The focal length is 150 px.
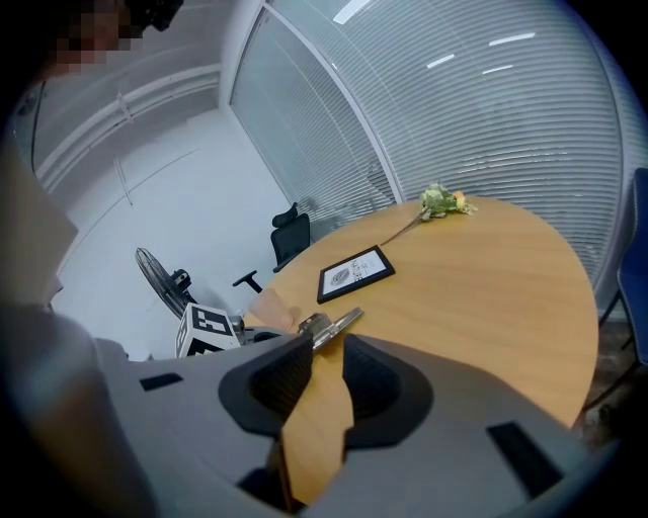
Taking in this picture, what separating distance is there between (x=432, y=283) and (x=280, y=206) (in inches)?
59.96

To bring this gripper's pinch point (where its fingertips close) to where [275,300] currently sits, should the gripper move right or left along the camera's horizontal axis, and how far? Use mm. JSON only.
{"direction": "left", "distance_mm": 115}

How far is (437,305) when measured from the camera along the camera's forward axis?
0.213 m

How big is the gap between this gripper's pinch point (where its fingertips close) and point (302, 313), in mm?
295

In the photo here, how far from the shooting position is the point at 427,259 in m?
0.310

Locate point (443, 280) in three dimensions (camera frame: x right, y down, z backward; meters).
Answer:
(0.217, 0.039, -0.242)

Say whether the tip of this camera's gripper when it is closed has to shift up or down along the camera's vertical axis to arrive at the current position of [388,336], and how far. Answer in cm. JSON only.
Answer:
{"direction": "down", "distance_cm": 6.9}

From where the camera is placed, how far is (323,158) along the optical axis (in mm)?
902

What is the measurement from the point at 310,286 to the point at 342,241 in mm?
285

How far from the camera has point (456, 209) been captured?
0.383 meters

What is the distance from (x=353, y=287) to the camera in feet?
1.167

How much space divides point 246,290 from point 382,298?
1.524 metres

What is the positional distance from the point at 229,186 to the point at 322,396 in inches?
67.31

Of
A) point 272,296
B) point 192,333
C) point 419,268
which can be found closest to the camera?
point 192,333

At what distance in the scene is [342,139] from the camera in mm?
727

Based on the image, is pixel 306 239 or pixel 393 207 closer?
pixel 393 207

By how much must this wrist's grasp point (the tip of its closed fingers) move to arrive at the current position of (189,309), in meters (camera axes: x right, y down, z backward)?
(-0.173, 0.012, -0.048)

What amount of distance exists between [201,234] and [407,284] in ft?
5.467

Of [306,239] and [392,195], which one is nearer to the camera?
[392,195]

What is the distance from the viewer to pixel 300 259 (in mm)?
761

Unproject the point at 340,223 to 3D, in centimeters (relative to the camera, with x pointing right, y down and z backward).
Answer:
(11.0, -29.9, -121.9)

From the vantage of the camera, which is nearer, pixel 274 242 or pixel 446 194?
pixel 446 194

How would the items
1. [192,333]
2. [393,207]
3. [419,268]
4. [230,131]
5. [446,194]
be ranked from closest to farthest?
[192,333] → [419,268] → [446,194] → [393,207] → [230,131]

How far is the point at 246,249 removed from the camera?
1413 mm

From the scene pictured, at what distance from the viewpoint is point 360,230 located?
67.8 centimetres

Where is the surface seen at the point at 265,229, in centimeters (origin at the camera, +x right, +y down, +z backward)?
(-62.0, -31.0, -146.6)

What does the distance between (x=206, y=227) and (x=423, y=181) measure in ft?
5.657
